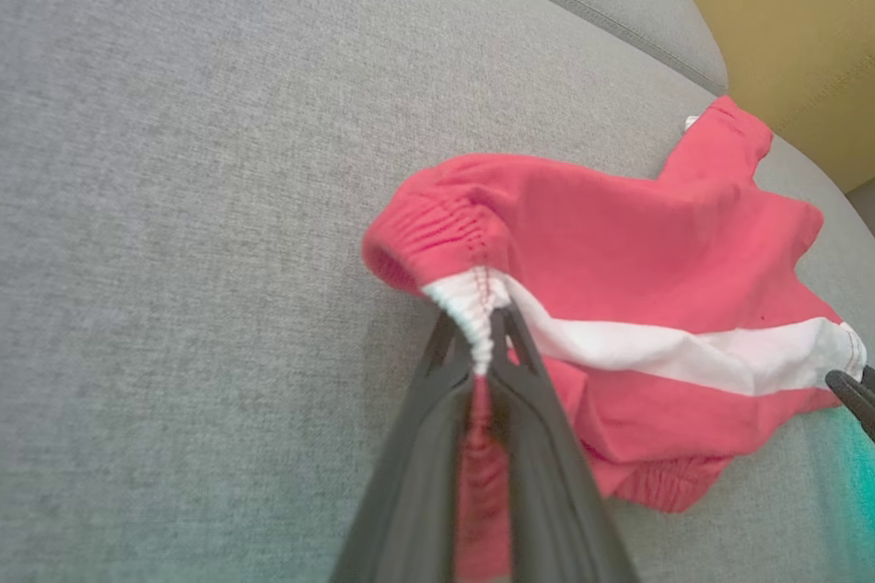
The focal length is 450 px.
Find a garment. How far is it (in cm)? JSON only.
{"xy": [693, 344], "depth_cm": 14.4}
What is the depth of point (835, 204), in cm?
48.6
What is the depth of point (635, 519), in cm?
16.3
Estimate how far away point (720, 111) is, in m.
0.30
